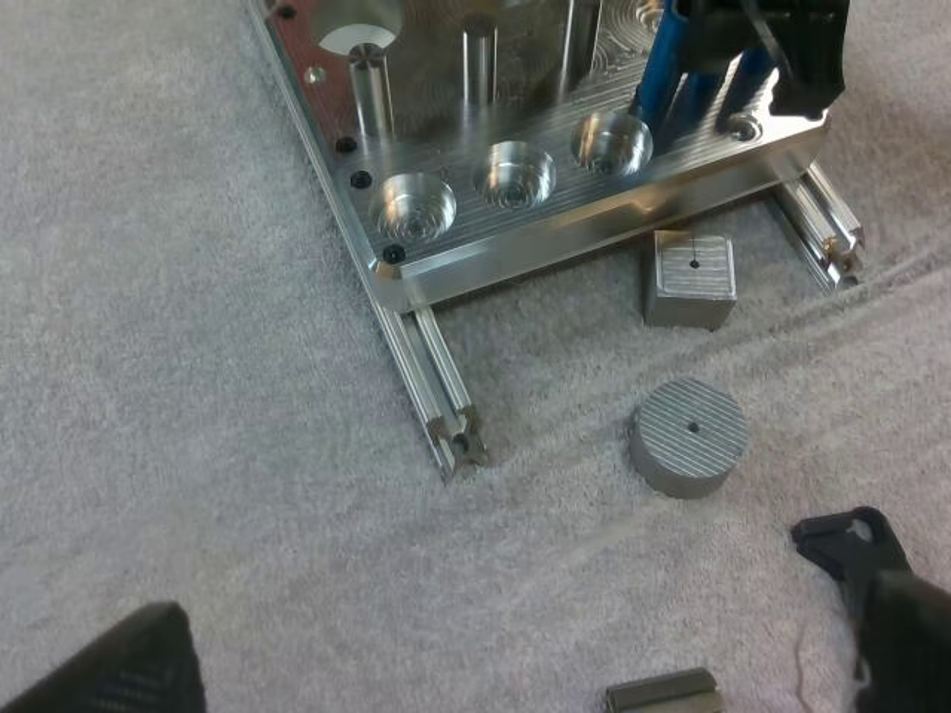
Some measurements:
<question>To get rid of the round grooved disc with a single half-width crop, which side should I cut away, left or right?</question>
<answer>Right.</answer>
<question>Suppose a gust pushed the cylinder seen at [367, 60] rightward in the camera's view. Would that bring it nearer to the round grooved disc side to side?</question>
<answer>Yes.</answer>
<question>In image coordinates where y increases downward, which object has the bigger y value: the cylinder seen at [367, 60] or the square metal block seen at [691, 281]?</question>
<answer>The square metal block.</answer>
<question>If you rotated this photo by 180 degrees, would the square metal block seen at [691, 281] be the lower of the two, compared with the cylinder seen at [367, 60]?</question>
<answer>No.</answer>
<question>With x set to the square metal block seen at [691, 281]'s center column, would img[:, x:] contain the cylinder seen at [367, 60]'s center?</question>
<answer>No.</answer>
